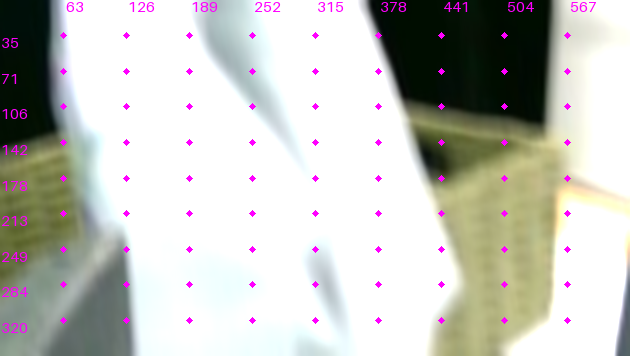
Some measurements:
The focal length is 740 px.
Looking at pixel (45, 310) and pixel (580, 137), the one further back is pixel (580, 137).
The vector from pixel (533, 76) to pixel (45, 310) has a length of 154.5 cm.
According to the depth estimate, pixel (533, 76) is 153.2 cm from the camera.
